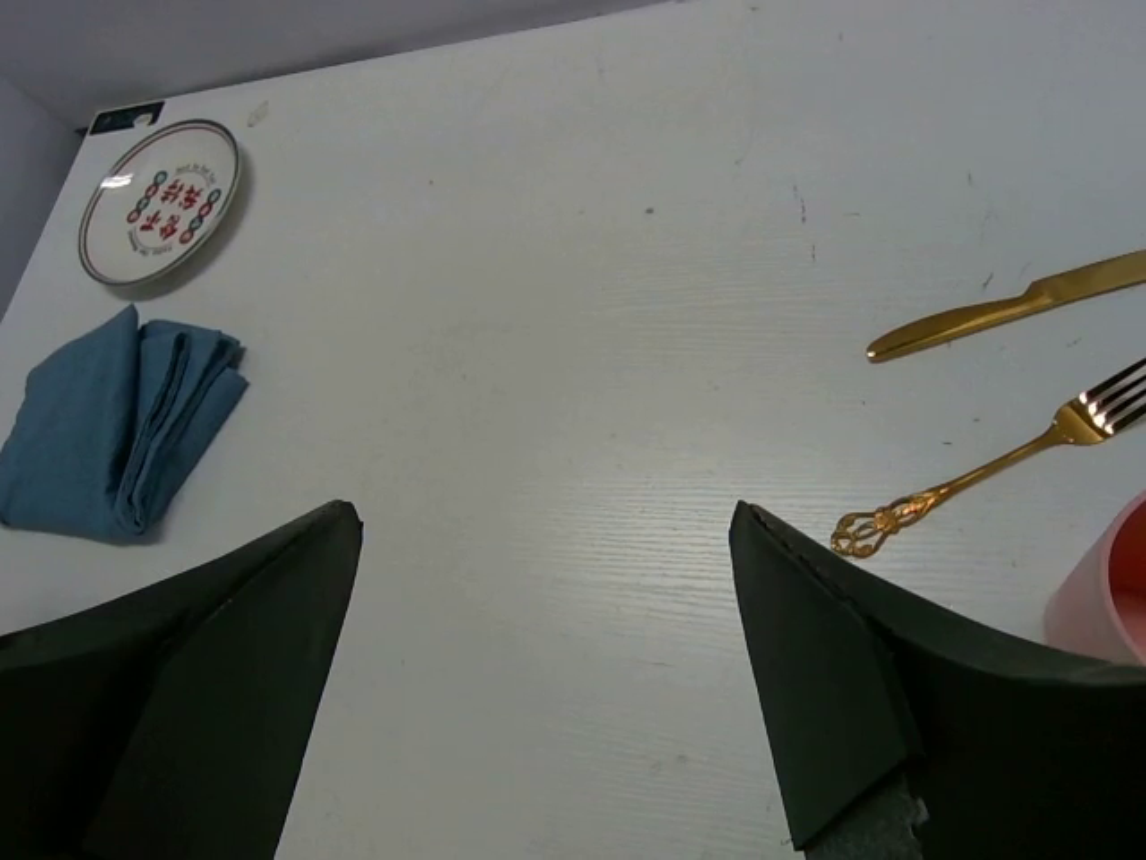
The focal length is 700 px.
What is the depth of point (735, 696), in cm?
39.0
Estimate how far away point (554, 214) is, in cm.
55.4
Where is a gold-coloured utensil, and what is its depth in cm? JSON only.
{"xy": [1103, 411], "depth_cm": 38.1}
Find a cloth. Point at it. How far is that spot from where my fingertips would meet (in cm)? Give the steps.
Where the fingertips would meet: at (543, 519), depth ≈ 14.9 cm
Cloth: at (126, 407), depth ≈ 58.4 cm
Ahead = object depth - fingertip depth = 58.4 - 14.9 = 43.5 cm
Right of the fingertips ≈ -37.0 cm
Down from the fingertips ≈ -4.4 cm
Distance = sqrt(ahead^2 + right^2 + down^2) = sqrt(43.5^2 + (-37.0)^2 + (-4.4)^2) = 57.3 cm
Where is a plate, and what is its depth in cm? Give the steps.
Location: (165, 196)
Edge pixels: (89, 274), (230, 133)
Apparent size = sqrt((230 - 89)^2 + (274 - 133)^2) = 199 px
True size ≈ 20.4 cm
Distance from the camera = focal length * true size / apparent size = 700 * 20.4 / 199 = 71.8 cm
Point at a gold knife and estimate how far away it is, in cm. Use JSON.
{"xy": [1116, 273], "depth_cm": 40.5}
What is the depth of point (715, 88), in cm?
55.1
